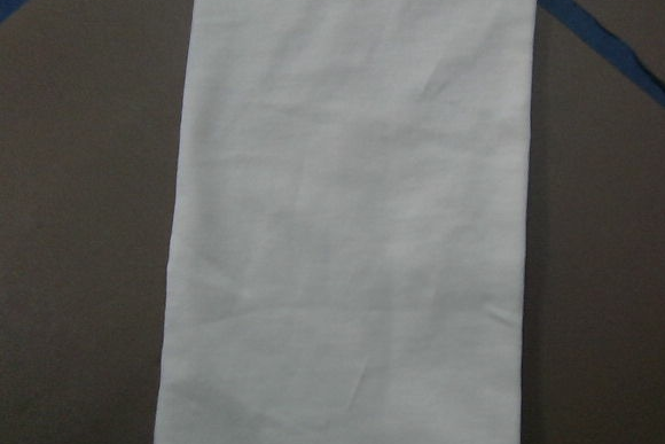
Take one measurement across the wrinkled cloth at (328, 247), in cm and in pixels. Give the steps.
Actual span ≈ 12.3 cm
Edges: (171, 242), (522, 255)
Apparent span = √((522 − 171)² + (255 − 242)²) = 351 px
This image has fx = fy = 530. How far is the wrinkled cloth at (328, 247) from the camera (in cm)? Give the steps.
Depth = focal length × actual span ÷ apparent span = 530 × 12.3 ÷ 351 = 18.6 cm
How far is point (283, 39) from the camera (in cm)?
19.9
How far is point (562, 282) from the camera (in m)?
0.18
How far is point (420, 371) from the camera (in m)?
0.17
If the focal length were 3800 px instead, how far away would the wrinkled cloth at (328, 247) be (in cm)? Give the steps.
Depth = focal length × actual span ÷ apparent span = 3800 × 12.3 ÷ 351 = 133.2 cm
